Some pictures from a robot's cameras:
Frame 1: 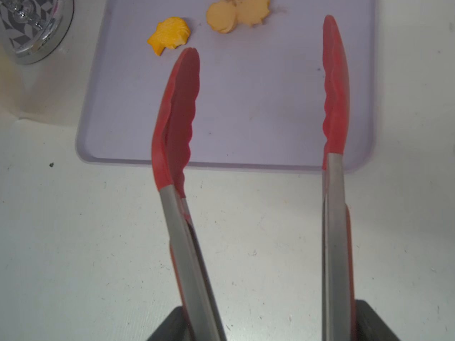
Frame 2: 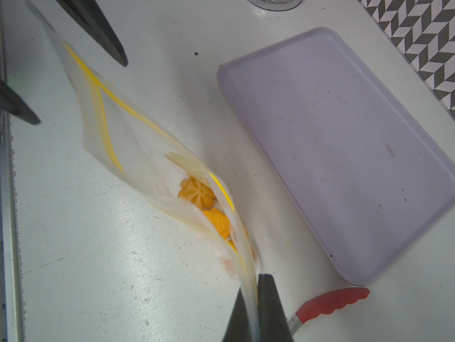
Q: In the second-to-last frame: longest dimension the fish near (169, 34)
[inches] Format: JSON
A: {"answer_in": 2.2}
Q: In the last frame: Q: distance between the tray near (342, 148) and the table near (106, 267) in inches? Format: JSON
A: {"answer_in": 14.7}
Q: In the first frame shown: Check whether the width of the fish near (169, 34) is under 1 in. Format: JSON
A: {"answer": false}
